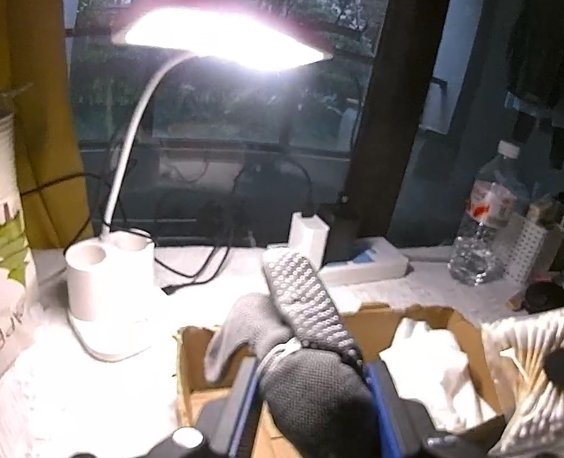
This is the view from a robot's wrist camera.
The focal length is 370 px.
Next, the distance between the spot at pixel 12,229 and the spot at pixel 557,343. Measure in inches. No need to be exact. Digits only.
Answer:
15
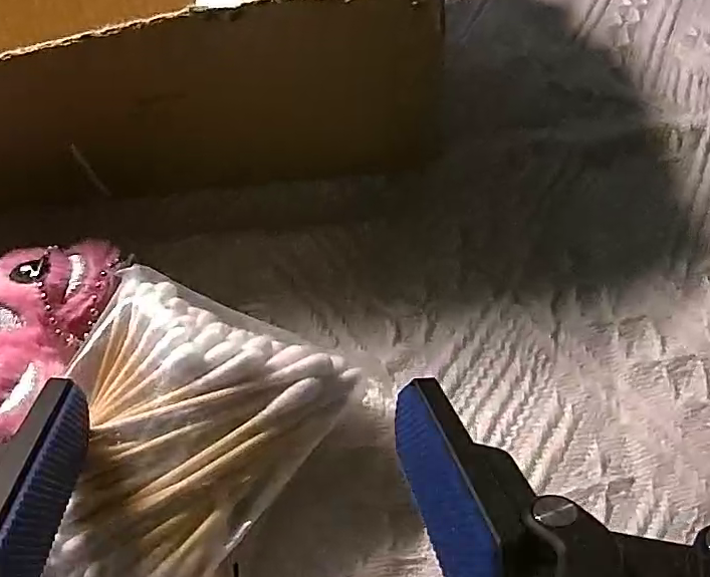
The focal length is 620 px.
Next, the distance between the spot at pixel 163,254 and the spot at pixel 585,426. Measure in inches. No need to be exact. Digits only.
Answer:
5
